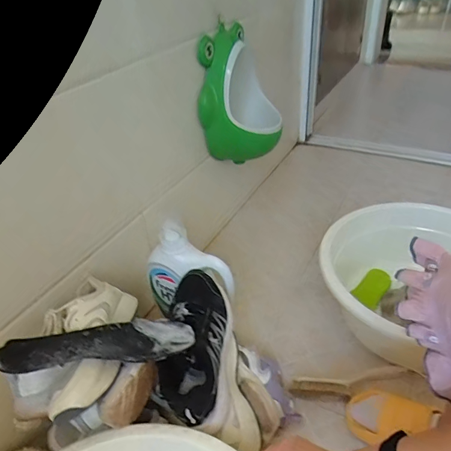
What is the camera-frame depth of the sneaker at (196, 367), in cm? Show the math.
Edge pixels: (209, 275), (186, 425)
Physical size parallel to the image plane ≈ 26.6 cm
Apparent size = sqrt((209 - 186)^2 + (425 - 275)^2) = 152 px
Focal length ≈ 390 px
Depth = focal length * physical size / apparent size = 390 * 26.6 / 152 = 68.2 cm
